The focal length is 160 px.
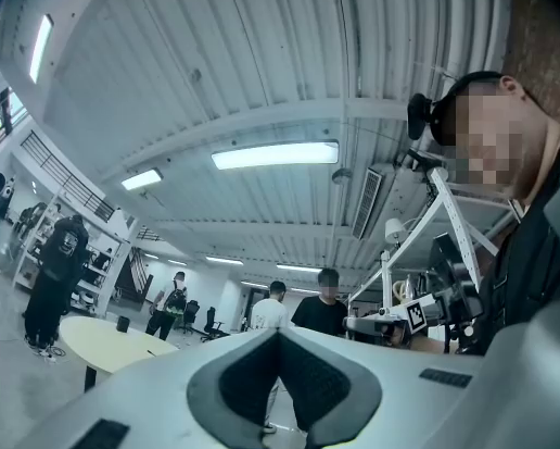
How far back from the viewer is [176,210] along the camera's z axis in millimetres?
3321

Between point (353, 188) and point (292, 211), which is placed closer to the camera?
point (353, 188)

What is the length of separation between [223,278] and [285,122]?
5.16 metres

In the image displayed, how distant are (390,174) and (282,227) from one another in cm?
193.2

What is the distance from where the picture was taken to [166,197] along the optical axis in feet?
9.65

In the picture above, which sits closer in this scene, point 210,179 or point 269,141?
point 269,141

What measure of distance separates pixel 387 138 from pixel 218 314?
238.13 inches

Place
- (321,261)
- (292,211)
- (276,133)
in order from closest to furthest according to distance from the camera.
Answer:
1. (276,133)
2. (292,211)
3. (321,261)

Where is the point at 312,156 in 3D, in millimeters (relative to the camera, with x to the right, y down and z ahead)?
(267, -573, 1324)

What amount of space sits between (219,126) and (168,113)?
29.78 inches

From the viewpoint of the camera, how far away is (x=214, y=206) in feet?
9.61

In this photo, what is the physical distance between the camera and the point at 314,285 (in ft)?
16.79

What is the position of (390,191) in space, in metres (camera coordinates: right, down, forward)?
(1.156, -0.362, 1.554)

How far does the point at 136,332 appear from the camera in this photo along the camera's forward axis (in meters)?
1.01

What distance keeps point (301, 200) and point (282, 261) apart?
8.590 ft

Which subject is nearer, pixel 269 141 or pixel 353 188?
pixel 269 141

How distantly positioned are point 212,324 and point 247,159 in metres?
5.25

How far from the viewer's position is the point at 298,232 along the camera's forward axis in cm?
288.4

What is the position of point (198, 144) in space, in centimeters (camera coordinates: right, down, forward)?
(-100.9, -102.6, 183.9)

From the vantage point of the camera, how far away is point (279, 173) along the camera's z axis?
2.06 meters

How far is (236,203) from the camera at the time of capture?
9.080 ft

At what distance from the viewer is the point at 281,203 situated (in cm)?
255.8

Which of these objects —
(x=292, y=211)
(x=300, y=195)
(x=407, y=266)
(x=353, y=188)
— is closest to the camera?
(x=407, y=266)
